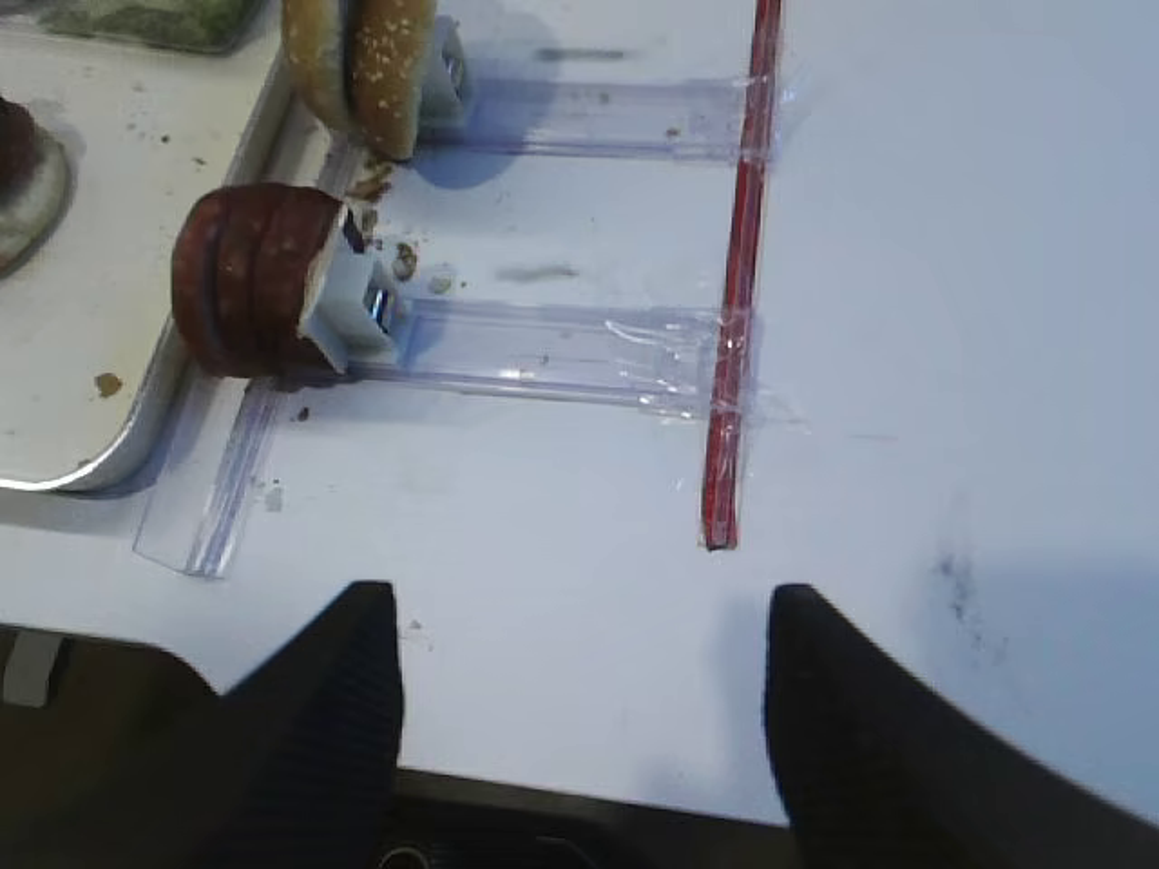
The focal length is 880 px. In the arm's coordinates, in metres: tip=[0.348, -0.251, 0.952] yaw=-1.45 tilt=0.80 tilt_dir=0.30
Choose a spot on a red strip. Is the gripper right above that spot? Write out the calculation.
Red strip: at (721, 462)
Where the gripper would land: (671, 726)
Offset right in the picture ≈ 0.020 m
Offset up in the picture ≈ 0.080 m
Picture right, in the arm's axes = (cos(yaw), sin(yaw)) = (cos(-1.45), sin(-1.45)) = (0.121, -0.993)
Picture up, in the arm's axes = (-sin(yaw), cos(yaw)) = (0.993, 0.121)
Move = offset right × picture right + offset up × picture up = 0.020 × (0.121, -0.993) + 0.080 × (0.993, 0.121) = (0.082, -0.010) m
New position = tip + move = (0.348, -0.251) + (0.082, -0.010) = (0.430, -0.261) m
Length of the move = √(0.082² + (-0.010)²) = 0.083 m
Lined up (within 0.02 m)? 0.083 ≥ 0.02, so no
